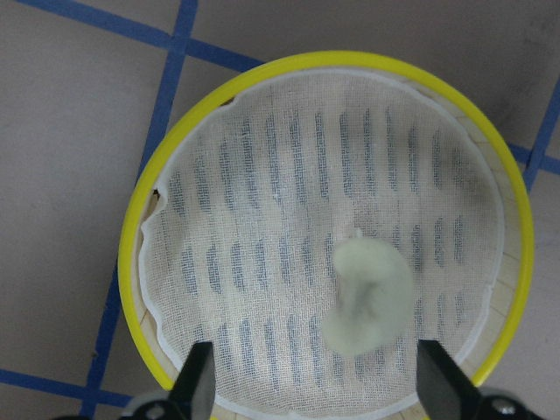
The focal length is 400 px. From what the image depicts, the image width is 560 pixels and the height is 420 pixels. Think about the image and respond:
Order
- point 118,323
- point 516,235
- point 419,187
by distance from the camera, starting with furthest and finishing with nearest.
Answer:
point 118,323
point 419,187
point 516,235

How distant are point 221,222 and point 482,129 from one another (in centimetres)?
14.5

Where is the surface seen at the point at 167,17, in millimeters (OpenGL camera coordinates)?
(-68, 112, -236)

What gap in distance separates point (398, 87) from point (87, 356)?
256 mm

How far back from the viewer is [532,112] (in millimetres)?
268

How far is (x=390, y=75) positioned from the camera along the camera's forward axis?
19.7cm

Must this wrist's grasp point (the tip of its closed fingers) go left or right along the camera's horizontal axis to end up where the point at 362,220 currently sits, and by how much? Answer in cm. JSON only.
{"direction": "right", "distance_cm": 3.5}

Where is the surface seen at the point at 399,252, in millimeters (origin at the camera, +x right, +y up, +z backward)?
(71, -26, -247)

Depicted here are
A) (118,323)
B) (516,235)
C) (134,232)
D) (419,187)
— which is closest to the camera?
(134,232)

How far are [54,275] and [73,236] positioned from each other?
29 millimetres

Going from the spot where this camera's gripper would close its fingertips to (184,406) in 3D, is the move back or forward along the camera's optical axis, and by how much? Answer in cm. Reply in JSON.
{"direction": "back", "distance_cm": 4.9}

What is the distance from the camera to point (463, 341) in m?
0.237

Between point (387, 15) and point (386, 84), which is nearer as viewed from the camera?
point (386, 84)

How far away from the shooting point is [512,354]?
0.302 metres

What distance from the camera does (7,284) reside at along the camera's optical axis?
25.6cm

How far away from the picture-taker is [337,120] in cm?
22.0

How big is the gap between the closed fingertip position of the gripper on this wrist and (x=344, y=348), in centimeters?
9.8

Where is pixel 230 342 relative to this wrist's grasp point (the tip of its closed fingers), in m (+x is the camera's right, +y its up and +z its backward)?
(-0.042, -0.018, -0.071)

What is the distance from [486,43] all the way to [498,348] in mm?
185

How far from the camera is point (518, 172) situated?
8.07 inches

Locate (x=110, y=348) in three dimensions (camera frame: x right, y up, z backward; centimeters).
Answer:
(-11.6, -9.3, -27.0)

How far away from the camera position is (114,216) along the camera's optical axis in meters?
0.255

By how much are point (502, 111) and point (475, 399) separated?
0.701 ft

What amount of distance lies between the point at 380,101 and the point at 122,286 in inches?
6.27

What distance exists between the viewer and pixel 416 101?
0.686ft

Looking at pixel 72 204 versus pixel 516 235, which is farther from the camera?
pixel 72 204
